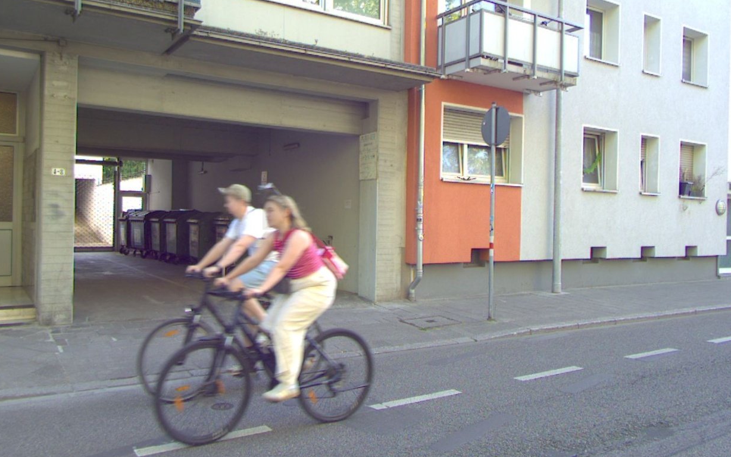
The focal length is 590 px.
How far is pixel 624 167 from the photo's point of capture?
46.1 ft

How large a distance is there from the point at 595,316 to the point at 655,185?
653cm

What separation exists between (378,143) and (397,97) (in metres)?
0.88

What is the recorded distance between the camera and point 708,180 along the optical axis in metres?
16.2

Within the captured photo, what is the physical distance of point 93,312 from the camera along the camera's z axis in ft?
25.3

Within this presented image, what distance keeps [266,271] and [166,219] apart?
12339 mm

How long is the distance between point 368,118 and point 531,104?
3.84 metres

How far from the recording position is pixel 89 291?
30.4 feet

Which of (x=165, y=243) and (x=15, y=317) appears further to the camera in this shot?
(x=165, y=243)

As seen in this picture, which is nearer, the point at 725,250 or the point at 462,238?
the point at 462,238

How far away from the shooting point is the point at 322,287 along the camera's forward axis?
4.41 meters

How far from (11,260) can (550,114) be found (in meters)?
10.5

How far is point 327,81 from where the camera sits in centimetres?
953

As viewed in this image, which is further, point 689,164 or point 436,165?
point 689,164

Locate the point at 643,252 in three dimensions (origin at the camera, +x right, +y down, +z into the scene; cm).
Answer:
(668, 54, 1490)

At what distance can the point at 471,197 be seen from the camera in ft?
36.7

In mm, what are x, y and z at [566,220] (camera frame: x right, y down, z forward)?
(4235, -177, 12908)

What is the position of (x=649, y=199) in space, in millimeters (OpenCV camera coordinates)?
(6728, -673, 14669)

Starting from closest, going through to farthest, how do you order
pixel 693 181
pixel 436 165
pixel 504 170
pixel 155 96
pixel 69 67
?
pixel 69 67, pixel 155 96, pixel 436 165, pixel 504 170, pixel 693 181

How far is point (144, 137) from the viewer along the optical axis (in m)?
12.7

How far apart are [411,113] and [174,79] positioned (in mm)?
4066

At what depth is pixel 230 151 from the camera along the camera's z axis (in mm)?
14739

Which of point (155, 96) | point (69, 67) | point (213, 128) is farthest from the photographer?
point (213, 128)
